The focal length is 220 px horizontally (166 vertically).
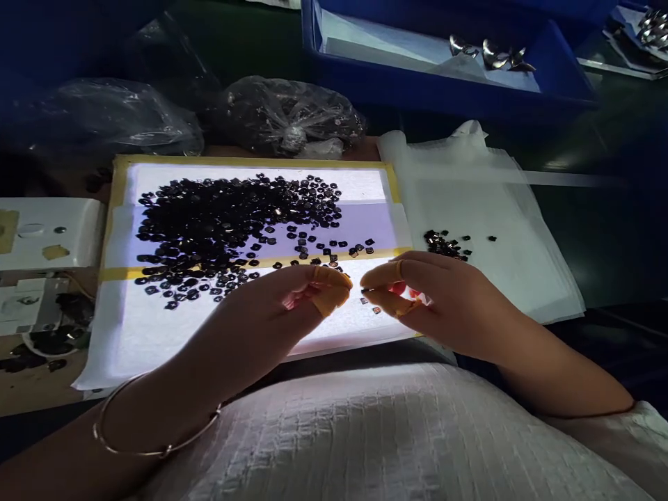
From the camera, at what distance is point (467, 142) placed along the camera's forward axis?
345mm

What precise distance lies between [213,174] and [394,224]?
0.219m

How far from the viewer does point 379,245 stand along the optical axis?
0.835 feet

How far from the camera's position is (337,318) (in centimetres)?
23.5

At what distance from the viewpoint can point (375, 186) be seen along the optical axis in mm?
281

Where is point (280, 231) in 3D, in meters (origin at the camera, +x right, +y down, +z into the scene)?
(-0.056, -0.029, 0.266)

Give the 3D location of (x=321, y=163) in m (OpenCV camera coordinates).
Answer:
(-0.013, -0.152, 0.300)

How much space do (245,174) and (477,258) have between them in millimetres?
340

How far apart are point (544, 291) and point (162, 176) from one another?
1.770 feet

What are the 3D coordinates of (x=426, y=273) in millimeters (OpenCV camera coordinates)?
(59, 20, 129)

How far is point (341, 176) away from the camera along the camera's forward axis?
0.935ft

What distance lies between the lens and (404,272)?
137mm

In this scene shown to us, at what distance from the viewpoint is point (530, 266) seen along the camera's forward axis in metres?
0.284

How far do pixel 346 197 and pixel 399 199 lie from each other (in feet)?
0.227

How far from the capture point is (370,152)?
33.1 cm

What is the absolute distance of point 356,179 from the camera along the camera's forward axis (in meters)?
0.284

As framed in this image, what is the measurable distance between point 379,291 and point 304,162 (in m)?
0.249
